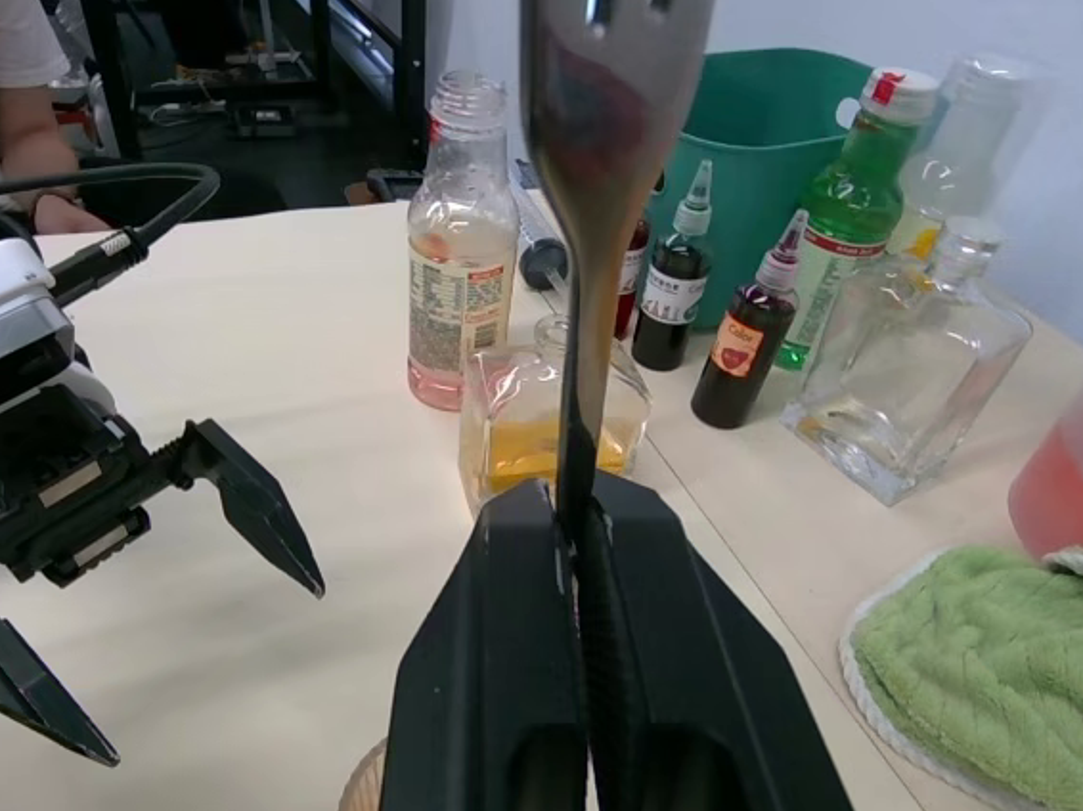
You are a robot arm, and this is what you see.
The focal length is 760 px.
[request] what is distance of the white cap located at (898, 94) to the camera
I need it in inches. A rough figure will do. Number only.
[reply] 17
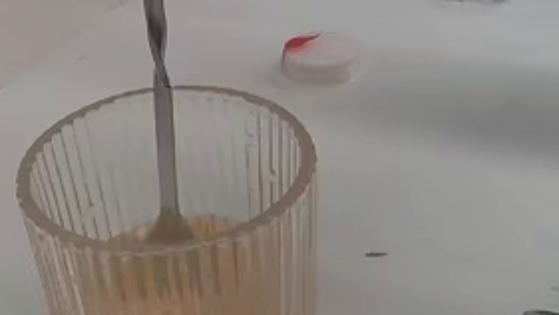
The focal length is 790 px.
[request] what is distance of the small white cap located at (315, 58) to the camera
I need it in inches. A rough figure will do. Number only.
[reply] 15
